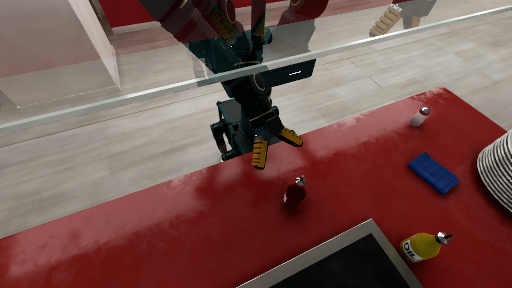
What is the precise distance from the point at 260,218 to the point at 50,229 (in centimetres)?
53.1

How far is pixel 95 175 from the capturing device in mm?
1643

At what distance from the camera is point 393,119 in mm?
849

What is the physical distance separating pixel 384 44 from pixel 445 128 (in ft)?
8.378

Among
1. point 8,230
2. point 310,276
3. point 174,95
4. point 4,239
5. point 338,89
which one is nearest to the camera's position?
point 310,276

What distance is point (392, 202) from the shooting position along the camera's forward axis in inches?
25.59

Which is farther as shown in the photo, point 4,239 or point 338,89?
point 338,89

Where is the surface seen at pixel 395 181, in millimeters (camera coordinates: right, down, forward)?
(424, 114, 691)

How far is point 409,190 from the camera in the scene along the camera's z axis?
67.5cm

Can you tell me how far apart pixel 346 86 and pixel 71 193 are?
251.4 centimetres

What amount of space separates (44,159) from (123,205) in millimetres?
1642

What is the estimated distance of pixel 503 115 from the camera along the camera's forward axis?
2.174 meters

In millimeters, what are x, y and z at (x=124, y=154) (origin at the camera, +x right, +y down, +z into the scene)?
(-1016, 81, 1759)

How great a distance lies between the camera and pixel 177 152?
1.787 m

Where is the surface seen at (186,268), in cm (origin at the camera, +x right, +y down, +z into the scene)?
(-16.3, 29.1, 53.2)

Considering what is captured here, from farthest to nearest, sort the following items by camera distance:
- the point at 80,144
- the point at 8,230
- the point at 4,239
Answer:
the point at 80,144 > the point at 8,230 > the point at 4,239

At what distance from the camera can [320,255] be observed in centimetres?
54.8

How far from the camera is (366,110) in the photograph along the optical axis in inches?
84.56

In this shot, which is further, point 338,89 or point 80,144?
point 338,89

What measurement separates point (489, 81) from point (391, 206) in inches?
117.27

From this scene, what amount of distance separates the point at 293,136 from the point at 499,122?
2653mm

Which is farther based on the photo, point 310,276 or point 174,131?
point 174,131

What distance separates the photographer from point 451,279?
0.538 m
